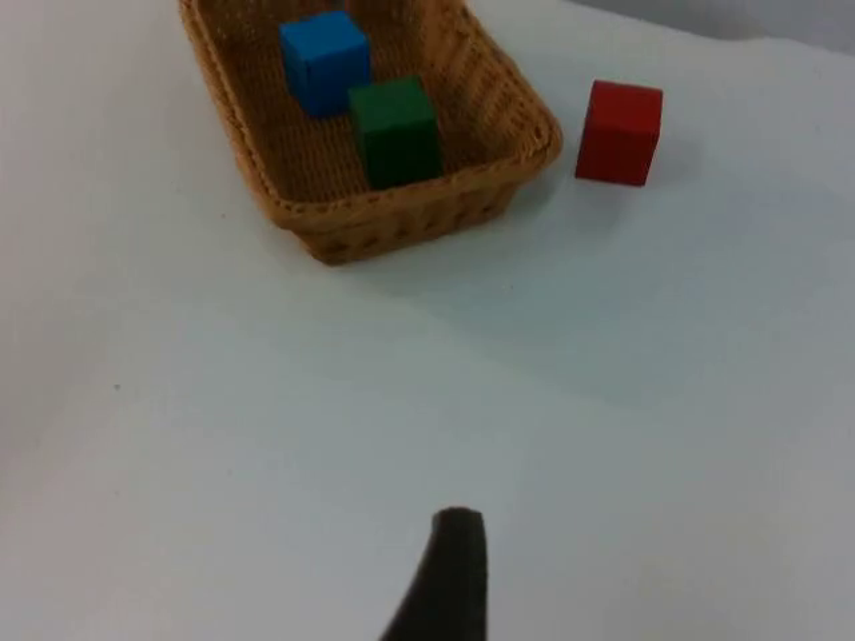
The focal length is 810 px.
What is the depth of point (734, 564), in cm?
40.0
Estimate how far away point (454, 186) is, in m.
0.47
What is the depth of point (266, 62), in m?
0.64
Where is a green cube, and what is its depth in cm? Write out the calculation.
Position in the image: (394, 127)
Edges: (357, 141), (437, 123)
Apparent size = sqrt((437 - 357)**2 + (141 - 123)**2) = 82 px
True size ~ 5.2 cm
Distance from the camera = focal length * true size / apparent size = 810 * 5.2 / 82 = 51.4 cm
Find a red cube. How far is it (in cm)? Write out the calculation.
Position in the image: (617, 130)
Edges: (612, 182), (629, 85)
Apparent size = sqrt((629 - 612)**2 + (182 - 85)**2) = 98 px
True size ~ 6.6 cm
Distance from the camera = focal length * true size / apparent size = 810 * 6.6 / 98 = 54.6 cm
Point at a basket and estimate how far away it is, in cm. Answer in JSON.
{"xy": [402, 221], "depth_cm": 49.8}
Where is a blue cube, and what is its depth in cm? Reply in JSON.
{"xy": [323, 60], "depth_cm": 56.2}
